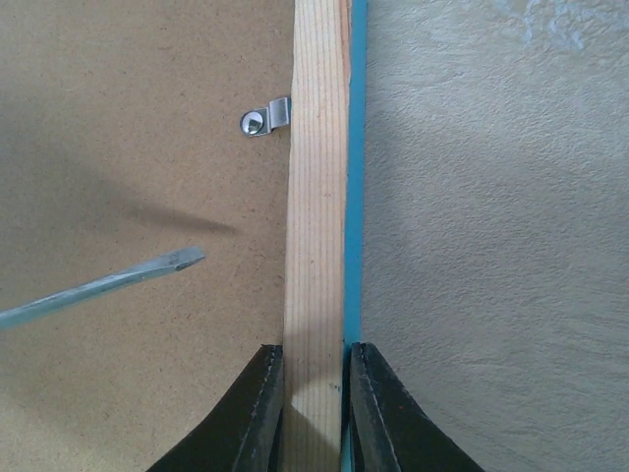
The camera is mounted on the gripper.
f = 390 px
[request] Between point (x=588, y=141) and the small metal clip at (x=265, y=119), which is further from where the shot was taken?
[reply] the small metal clip at (x=265, y=119)
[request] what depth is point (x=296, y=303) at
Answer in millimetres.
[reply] 87 millimeters
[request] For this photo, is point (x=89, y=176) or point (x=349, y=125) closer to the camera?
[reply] point (x=349, y=125)
